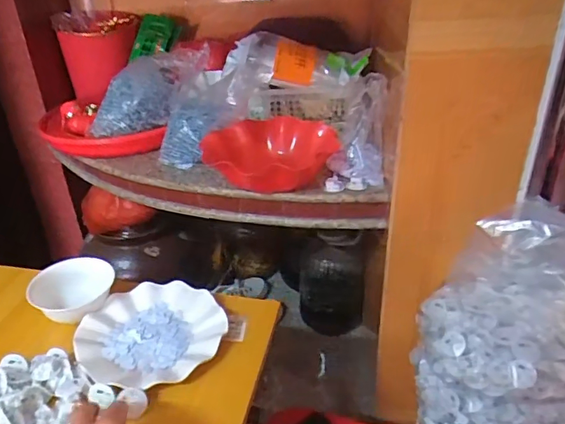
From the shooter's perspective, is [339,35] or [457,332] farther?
[339,35]

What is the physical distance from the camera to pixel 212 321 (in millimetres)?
618

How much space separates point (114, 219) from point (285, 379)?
21.50 inches

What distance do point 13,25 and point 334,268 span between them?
90.5 centimetres

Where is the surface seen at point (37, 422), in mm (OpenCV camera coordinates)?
(-261, 224, 491)

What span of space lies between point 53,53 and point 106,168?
440 millimetres

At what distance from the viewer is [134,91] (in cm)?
91.6

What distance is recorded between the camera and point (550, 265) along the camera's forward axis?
0.716 metres

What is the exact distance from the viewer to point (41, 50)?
3.598 feet

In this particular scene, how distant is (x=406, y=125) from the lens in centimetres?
63.3

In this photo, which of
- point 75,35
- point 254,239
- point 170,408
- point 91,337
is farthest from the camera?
point 254,239

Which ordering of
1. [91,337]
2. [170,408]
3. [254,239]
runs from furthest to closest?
[254,239] → [91,337] → [170,408]

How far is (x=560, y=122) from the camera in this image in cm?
64.6

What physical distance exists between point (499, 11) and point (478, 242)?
326mm

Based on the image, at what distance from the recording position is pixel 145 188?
2.827ft

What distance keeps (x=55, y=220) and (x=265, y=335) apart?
2.972 ft

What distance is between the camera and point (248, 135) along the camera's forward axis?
0.860 metres

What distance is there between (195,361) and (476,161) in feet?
1.538

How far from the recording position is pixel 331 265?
1145 millimetres

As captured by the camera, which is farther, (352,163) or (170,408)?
(352,163)

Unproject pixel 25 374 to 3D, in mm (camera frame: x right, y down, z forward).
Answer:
(-307, 194, 548)

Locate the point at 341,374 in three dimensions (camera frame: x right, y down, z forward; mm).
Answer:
(138, 380, 1128)

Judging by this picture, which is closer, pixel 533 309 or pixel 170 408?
pixel 170 408
